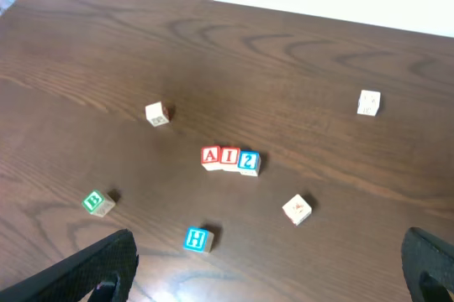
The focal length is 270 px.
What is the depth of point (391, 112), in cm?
46.4
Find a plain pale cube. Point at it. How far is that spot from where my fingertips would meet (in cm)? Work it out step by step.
Where the fingertips would meet: at (264, 249), depth ≈ 9.5 cm
Plain pale cube: at (369, 100), depth ≈ 44.7 cm
Forward = object depth - fingertip depth = 44.7 - 9.5 = 35.2 cm
Right of the fingertips ≈ 17.2 cm
Down from the fingertips ≈ -11.6 cm
Straight-line distance = √(forward² + right² + down²) = √(35.2² + 17.2² + (-11.6)²) = 40.9 cm
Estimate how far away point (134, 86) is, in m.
0.567
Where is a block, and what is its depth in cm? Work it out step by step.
Position in the image: (298, 210)
Opposite edges: (289, 201), (305, 218)
Apparent size = √((305 - 289)² + (218 - 201)²) = 23 px
True size ≈ 3.3 cm
Depth = focal length · true size / apparent size = 270 · 3.3 / 23 = 38.7 cm
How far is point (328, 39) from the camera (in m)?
0.551
